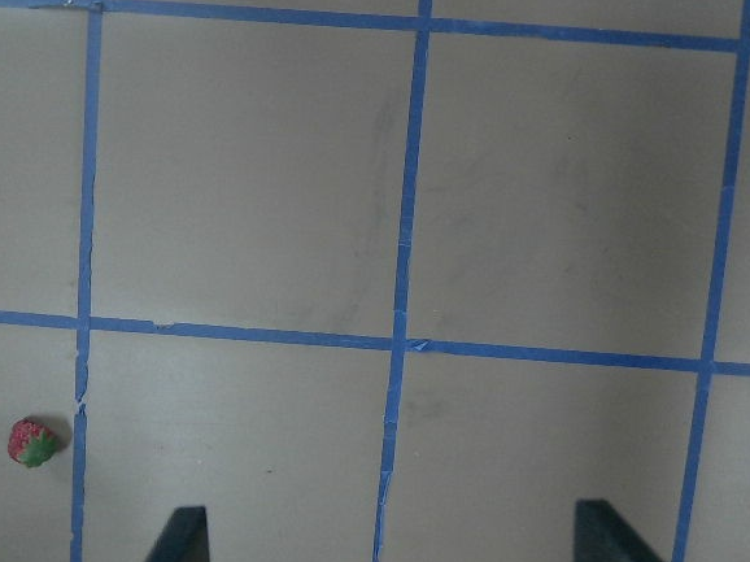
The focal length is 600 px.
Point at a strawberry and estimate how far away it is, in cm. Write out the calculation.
Location: (33, 444)
Edges: (10, 432), (51, 455)
Size in pixels = √((51 - 10)² + (455 - 432)²) = 47 px
Actual size ≈ 3.4 cm
Depth = focal length · actual size / size in pixels = 600 · 3.4 / 47 = 43.4 cm
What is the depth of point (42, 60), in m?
0.444
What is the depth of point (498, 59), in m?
0.439
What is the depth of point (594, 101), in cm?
44.1
